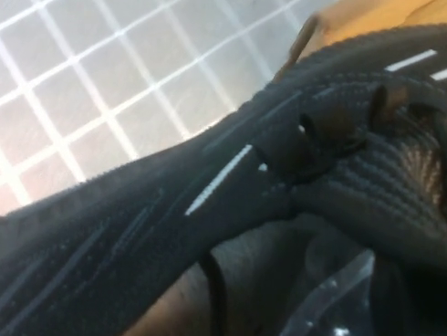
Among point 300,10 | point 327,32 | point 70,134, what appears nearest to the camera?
point 327,32

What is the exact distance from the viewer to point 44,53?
39.4 centimetres

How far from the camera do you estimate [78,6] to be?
40.3cm

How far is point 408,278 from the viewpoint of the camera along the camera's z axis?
10.3 cm

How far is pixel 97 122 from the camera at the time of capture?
0.39 meters

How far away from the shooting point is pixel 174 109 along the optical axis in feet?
1.30

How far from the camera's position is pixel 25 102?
0.39 metres

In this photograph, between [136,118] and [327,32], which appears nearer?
[327,32]

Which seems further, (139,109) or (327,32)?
(139,109)

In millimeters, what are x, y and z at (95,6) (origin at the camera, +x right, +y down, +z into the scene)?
(-95, -119, 404)

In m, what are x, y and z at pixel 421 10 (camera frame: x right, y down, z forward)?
(0.148, -0.118, 0.418)

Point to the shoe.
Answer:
(224, 201)

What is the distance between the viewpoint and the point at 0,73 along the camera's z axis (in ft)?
1.27

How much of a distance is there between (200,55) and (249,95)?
0.153ft

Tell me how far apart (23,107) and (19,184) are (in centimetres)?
5.5

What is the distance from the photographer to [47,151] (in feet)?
1.25

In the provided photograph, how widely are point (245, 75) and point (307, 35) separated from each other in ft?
0.36

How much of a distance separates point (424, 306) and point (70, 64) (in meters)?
0.35
